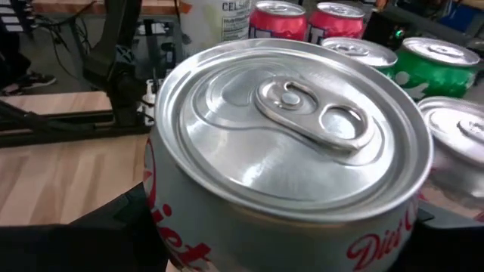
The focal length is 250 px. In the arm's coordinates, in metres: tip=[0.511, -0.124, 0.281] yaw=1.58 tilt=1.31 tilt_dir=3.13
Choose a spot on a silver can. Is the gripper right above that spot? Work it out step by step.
Silver can: at (466, 144)
Where the gripper would land: (264, 175)
Offset right in the picture ≈ 0.086 m
Offset up in the picture ≈ 0.006 m
Picture right, in the arm's axes = (cos(yaw), sin(yaw)) = (cos(1.58), sin(1.58)) = (-0.009, 1.000)
Picture up, in the arm's axes = (-sin(yaw), cos(yaw)) = (-1.000, -0.009)
Move = offset right × picture right + offset up × picture up = 0.086 × (-0.009, 1.000) + 0.006 × (-1.000, -0.009) = (-0.007, 0.086) m
New position = tip + move = (0.511, -0.124) + (-0.007, 0.086) = (0.504, -0.038) m
Length of the move = √((-0.007)² + 0.086²) = 0.086 m
Lined up (within 0.02 m)? 0.086 ≥ 0.02, so no
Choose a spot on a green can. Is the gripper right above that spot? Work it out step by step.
Green can: at (361, 50)
Where the gripper would land: (264, 175)
Offset right in the picture ≈ 0.076 m
Offset up in the picture ≈ 0.105 m
Picture right, in the arm's axes = (cos(yaw), sin(yaw)) = (cos(1.58), sin(1.58)) = (-0.009, 1.000)
Picture up, in the arm's axes = (-sin(yaw), cos(yaw)) = (-1.000, -0.009)
Move = offset right × picture right + offset up × picture up = 0.076 × (-0.009, 1.000) + 0.105 × (-1.000, -0.009) = (-0.106, 0.075) m
New position = tip + move = (0.511, -0.124) + (-0.106, 0.075) = (0.405, -0.049) m
Length of the move = √((-0.106)² + 0.075²) = 0.130 m
Lined up (within 0.02 m)? 0.130 ≥ 0.02, so no
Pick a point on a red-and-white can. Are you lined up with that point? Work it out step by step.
Red-and-white can: at (336, 18)
Where the gripper would land: (264, 175)
Offset right in the picture ≈ 0.090 m
Offset up in the picture ≈ 0.207 m
Picture right, in the arm's axes = (cos(yaw), sin(yaw)) = (cos(1.58), sin(1.58)) = (-0.009, 1.000)
Picture up, in the arm's axes = (-sin(yaw), cos(yaw)) = (-1.000, -0.009)
Move = offset right × picture right + offset up × picture up = 0.090 × (-0.009, 1.000) + 0.207 × (-1.000, -0.009) = (-0.208, 0.088) m
New position = tip + move = (0.511, -0.124) + (-0.208, 0.088) = (0.303, -0.036) m
Length of the move = √((-0.208)² + 0.088²) = 0.226 m
Lined up (within 0.02 m)? 0.226 ≥ 0.02, so no
